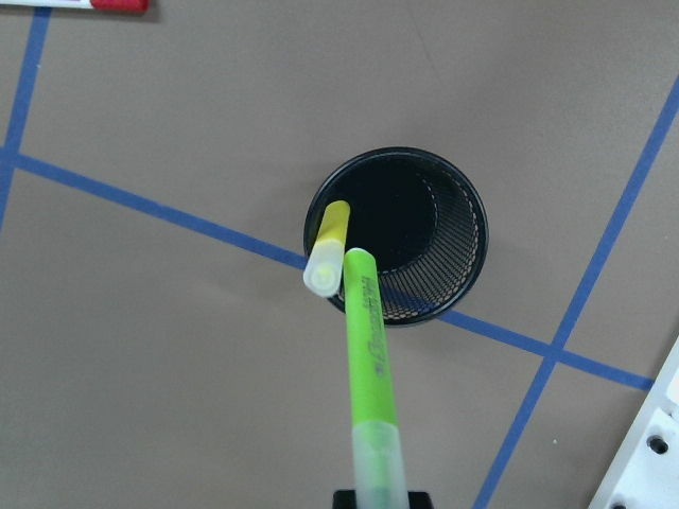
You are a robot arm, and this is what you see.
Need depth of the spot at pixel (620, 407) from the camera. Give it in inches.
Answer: 14.7 inches or so.
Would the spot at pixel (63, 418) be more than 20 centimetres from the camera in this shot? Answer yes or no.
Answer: yes
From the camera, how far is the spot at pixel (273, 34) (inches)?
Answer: It's roughly 12.6 inches from the lens.
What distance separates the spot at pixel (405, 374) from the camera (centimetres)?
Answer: Somewhere near 37.0 centimetres.
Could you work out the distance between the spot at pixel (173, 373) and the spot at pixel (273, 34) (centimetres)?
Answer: Around 25.4 centimetres.
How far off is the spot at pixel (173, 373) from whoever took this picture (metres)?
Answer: Looks like 0.370 metres.
